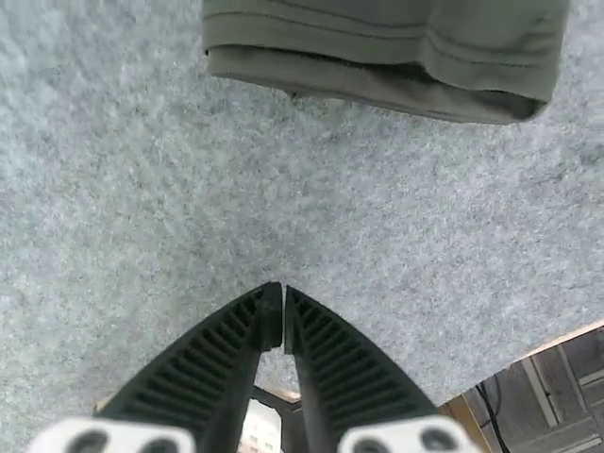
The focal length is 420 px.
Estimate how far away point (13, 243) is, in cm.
23.7
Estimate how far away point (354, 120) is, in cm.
21.3
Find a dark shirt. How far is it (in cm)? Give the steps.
Pixel: (378, 38)
Edges: (209, 62), (559, 62)
Span in pixels = 559 - 209 = 350 px
True span ≈ 13.8 cm
Depth = focal length × true span / span in pixels = 420 × 13.8 / 350 = 16.6 cm
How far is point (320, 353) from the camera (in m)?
0.103
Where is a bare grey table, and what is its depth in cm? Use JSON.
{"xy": [142, 190], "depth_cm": 22.5}
